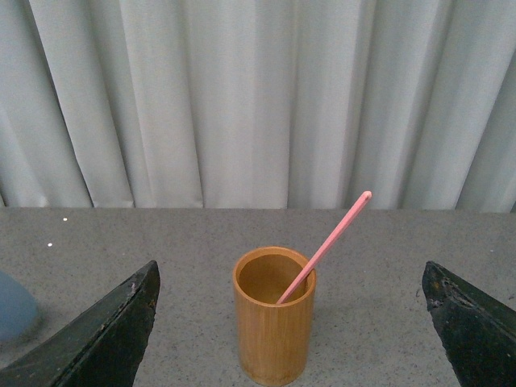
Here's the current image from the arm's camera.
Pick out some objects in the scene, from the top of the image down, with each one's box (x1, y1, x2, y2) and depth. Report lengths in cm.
1. gray curtain: [0, 0, 516, 212], 53.9 cm
2. pink straw: [277, 191, 372, 304], 28.0 cm

